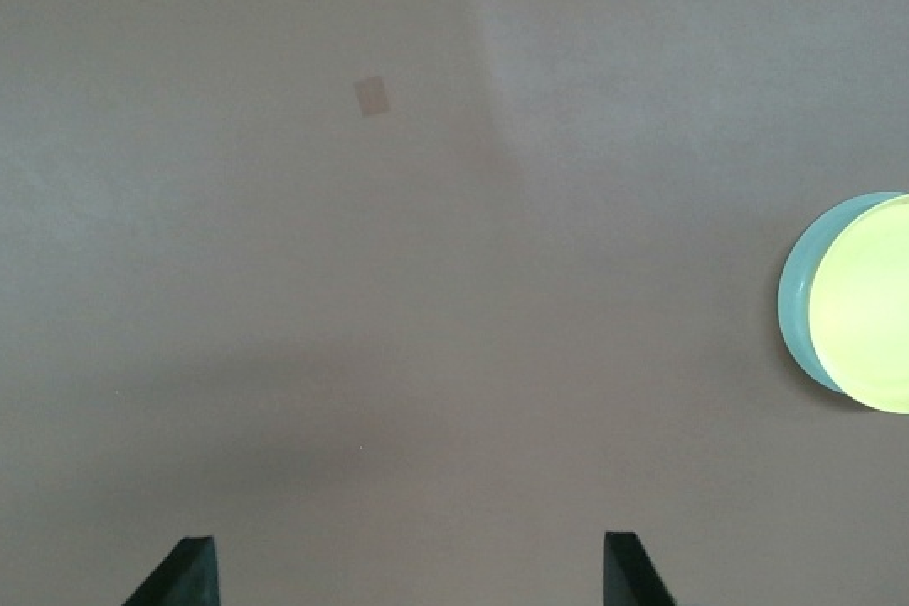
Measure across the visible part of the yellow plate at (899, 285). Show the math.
Physical span ~ 17.8 cm
Edges: (898, 197), (898, 411)
Span in pixels = 411 - 197 = 214 px
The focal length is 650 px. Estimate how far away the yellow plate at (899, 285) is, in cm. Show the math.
Distance = focal length * physical span / span in pixels = 650 * 17.8 / 214 = 54.1 cm
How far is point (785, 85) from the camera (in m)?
0.541
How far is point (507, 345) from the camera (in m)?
0.572
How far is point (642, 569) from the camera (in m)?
0.128
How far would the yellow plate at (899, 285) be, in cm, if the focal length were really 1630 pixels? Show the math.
Distance = focal length * physical span / span in pixels = 1630 * 17.8 / 214 = 135.6 cm
